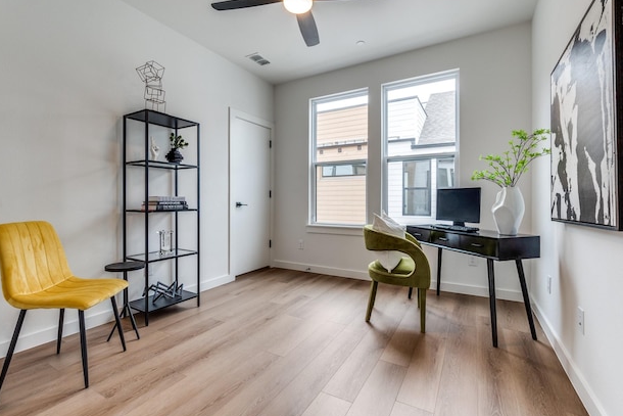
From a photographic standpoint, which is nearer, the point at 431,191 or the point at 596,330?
the point at 596,330

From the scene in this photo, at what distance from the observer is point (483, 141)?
311cm

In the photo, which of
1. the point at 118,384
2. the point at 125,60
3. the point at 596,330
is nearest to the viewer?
the point at 596,330

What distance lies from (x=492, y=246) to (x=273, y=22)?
2.87 metres

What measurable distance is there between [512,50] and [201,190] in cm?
365

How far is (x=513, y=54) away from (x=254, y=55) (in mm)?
2875

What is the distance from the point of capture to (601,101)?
49.3 inches

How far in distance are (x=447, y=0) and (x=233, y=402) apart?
3.48 m

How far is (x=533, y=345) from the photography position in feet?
6.75

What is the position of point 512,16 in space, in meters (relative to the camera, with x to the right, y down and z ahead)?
(1.98, -1.88, 2.84)

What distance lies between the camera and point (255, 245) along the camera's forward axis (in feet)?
14.0

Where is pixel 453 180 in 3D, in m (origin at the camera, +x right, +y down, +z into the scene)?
(1.62, -0.31, 3.28)

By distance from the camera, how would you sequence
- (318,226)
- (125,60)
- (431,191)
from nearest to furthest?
(125,60) → (431,191) → (318,226)

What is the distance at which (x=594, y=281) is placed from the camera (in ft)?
4.62

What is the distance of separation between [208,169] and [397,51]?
8.78 ft

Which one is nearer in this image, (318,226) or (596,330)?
(596,330)

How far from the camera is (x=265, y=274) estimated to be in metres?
4.08

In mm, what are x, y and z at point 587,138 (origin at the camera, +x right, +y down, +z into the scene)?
(1339, -337, 1399)

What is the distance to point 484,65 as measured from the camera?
311cm

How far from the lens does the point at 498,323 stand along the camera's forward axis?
8.02 ft

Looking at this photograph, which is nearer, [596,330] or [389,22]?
[596,330]

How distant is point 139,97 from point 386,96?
280 cm

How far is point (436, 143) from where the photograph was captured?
339 cm
